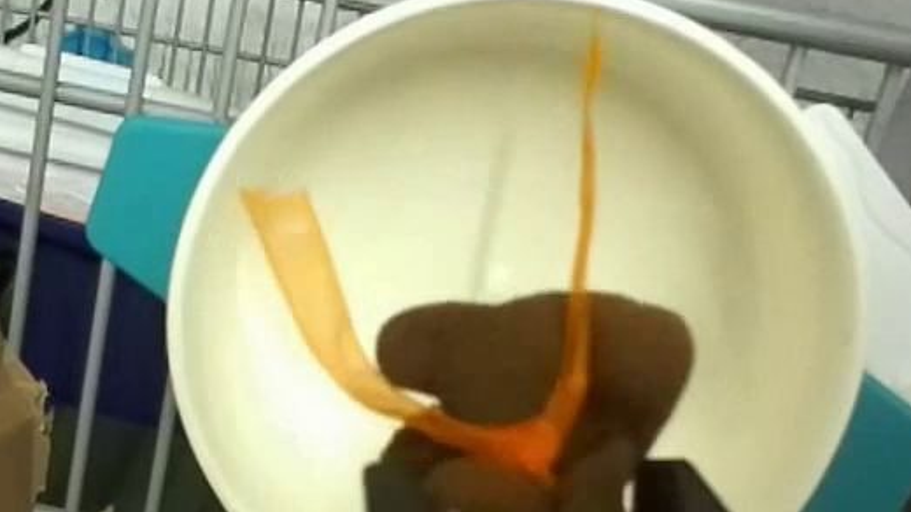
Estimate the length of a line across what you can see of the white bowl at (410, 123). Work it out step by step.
Physical span ≈ 12.2 cm
Edges: (169, 295), (854, 248)
Span in pixels = √((854 − 169)² + (295 − 248)²) = 687 px
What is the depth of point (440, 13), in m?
0.221
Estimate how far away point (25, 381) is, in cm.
31.2
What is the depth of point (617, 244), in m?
0.261
